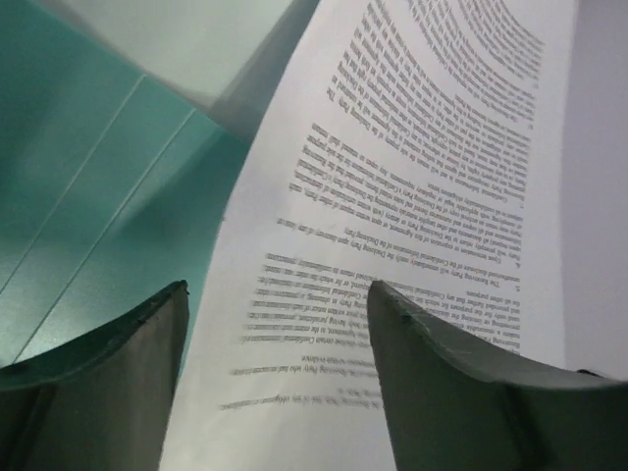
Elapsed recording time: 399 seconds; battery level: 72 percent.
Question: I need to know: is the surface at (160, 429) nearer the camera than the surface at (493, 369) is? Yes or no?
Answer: no

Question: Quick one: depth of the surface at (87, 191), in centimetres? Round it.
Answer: 10 centimetres

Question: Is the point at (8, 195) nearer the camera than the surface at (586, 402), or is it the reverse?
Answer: the surface at (586, 402)

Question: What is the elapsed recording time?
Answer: 399 seconds

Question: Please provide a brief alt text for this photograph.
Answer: Two dark gripper fingers are positioned near a curved white page of printed text, with a green surface to the left.

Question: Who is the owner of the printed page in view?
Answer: The owner of the page cannot be determined from the photograph.

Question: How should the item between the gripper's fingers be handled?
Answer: It should be held gently and kept dry so that it does not crease or tear.

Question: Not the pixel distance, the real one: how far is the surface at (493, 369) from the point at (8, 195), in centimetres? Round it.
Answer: 10 centimetres

